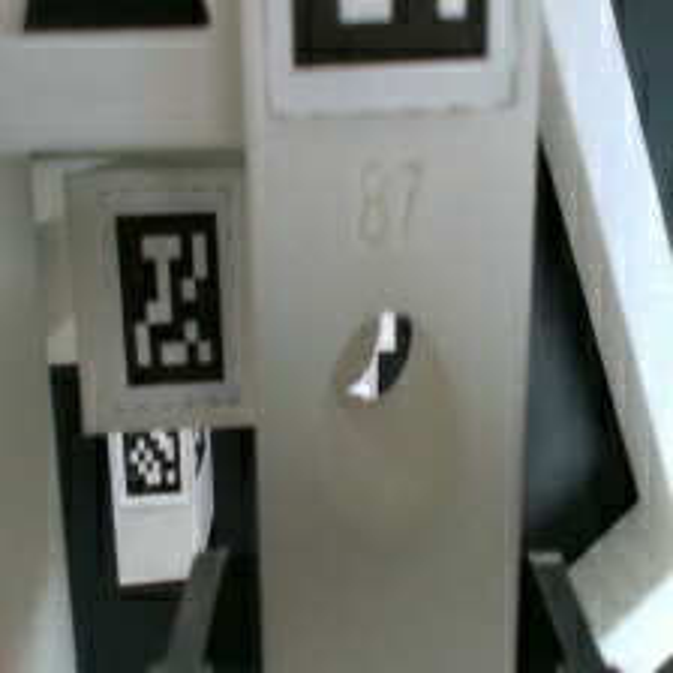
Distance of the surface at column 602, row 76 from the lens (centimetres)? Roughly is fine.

16cm

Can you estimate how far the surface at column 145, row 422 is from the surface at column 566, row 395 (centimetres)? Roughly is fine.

18cm

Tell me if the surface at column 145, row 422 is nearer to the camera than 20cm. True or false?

True

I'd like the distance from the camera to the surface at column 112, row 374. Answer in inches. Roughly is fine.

4in

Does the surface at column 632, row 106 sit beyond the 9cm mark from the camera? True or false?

True

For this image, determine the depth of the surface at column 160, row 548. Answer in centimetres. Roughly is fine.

17cm

